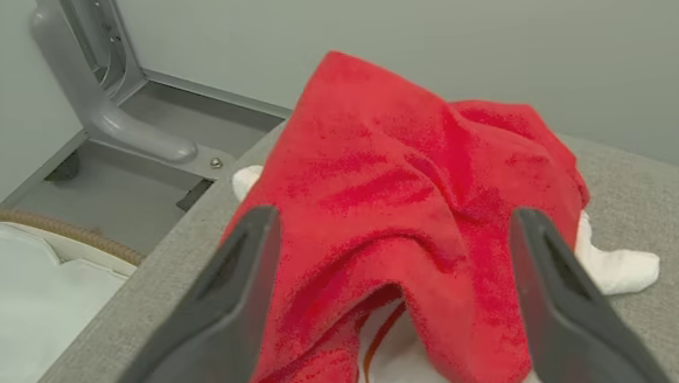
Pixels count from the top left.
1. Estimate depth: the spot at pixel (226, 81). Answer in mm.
roughly 812 millimetres
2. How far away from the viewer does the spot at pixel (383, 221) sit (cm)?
roughly 16.8 centimetres
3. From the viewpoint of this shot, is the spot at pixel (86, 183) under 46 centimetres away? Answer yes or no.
no
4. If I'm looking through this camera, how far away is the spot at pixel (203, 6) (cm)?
roughly 73.5 centimetres
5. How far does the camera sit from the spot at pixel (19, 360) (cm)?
roughly 56.7 centimetres
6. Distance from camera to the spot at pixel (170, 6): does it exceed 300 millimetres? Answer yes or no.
yes
